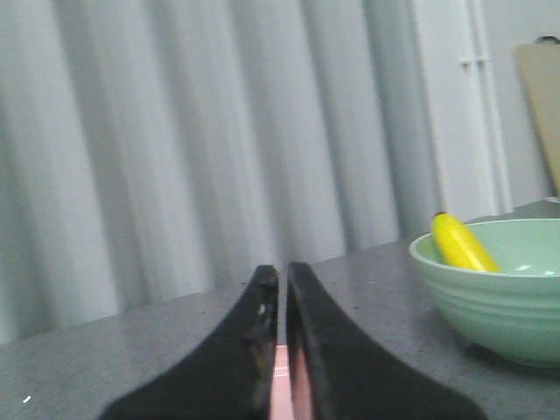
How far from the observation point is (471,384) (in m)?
0.355

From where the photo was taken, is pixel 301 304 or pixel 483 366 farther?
pixel 483 366

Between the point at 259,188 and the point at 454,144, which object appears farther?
the point at 454,144

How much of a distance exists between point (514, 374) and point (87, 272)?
57.8 cm

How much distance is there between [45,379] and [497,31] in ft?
3.131

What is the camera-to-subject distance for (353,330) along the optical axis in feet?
0.260

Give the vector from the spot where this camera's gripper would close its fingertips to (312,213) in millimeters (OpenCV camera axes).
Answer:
(60, 5, 685)

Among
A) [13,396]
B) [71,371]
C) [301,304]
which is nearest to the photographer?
[301,304]

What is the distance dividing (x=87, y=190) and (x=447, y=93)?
69.1 cm

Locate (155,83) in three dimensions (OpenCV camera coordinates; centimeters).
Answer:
(-19.8, -17.3, 68.6)

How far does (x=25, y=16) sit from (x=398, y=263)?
686mm

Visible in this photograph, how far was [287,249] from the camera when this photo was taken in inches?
31.20

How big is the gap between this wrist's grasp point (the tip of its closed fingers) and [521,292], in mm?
256

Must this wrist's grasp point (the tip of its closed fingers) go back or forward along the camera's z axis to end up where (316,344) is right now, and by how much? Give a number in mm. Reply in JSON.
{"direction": "back", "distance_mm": 44}

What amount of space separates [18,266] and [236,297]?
1.053 feet

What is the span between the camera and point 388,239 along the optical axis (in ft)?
2.879

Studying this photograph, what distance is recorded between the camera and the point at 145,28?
2.216 feet

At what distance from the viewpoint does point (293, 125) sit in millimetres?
775

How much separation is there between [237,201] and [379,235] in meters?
0.307

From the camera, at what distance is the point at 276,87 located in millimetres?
759

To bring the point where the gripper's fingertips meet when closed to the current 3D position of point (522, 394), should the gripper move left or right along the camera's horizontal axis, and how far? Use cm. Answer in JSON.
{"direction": "right", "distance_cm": 18.6}

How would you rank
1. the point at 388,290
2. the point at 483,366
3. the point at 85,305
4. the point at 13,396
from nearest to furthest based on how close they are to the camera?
the point at 483,366
the point at 13,396
the point at 388,290
the point at 85,305

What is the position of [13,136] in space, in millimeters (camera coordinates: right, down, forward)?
(-384, -80, 627)

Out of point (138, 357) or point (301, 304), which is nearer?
point (301, 304)

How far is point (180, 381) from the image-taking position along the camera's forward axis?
0.200ft

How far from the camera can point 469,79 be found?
87.9 centimetres

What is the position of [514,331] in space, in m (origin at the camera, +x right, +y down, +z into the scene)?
(0.171, 0.102, 0.320)
